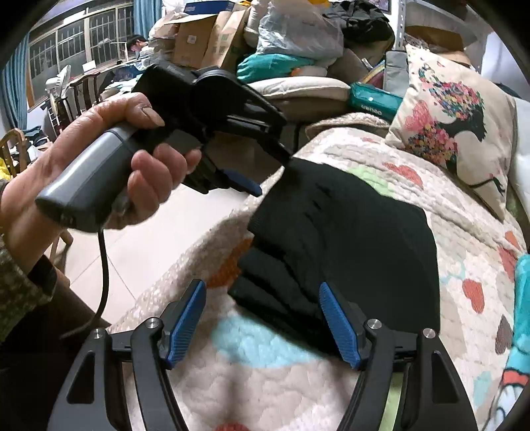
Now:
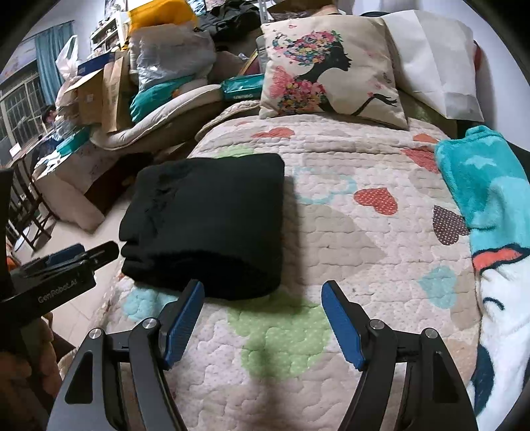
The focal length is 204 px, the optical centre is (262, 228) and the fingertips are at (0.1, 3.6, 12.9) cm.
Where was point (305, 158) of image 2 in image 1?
[432, 220]
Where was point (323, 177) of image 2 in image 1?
[444, 251]
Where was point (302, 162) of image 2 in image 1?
[430, 224]
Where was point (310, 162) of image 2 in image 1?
[436, 228]
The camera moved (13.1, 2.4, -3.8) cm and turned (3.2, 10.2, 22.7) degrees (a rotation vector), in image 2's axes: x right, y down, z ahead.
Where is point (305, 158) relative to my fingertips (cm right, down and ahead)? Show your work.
In image 1: (432, 220)
Lens distortion: too large to triangulate
Depth ≈ 32.7 cm
Right of the camera ≈ 7.4 cm
Down from the camera ≈ -11.8 cm
From the fingertips = (right, down, depth) - fingertips = (7.4, -11.8, 32.7) - (0.1, 3.6, 12.9) = (7.3, -15.4, 19.8) cm
Would closing now pinch that exact spot? no
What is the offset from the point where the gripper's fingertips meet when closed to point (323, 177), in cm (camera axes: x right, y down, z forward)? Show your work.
In image 1: (444, 251)
Lens distortion: too large to triangulate
Depth ≈ 28.8 cm
Right of the camera ≈ 9.1 cm
Down from the camera ≈ -7.6 cm
From the fingertips = (right, down, depth) - fingertips = (9.1, -7.6, 28.8) - (0.1, 3.6, 12.9) = (9.0, -11.2, 15.9) cm
Would closing now pinch that exact spot? no
